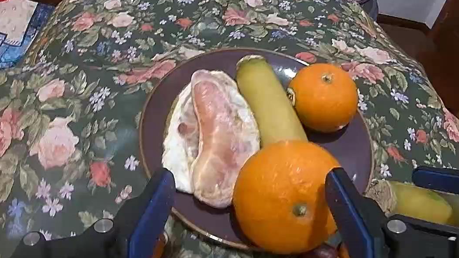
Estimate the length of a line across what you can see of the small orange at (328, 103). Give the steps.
Real span ~ 6.0 cm
Endpoints: (310, 65), (340, 128)
Span in the image = sqrt((340 - 310)**2 + (128 - 65)**2) = 70 px
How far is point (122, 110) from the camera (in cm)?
20.9
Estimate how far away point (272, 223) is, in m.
0.126
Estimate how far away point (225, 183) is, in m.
0.167
